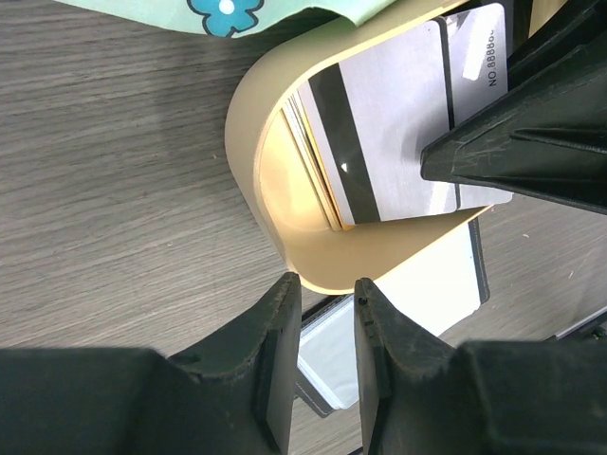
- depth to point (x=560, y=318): 42.9 centimeters
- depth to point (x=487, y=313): 34.4 centimeters
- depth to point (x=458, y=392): 3.6 centimeters
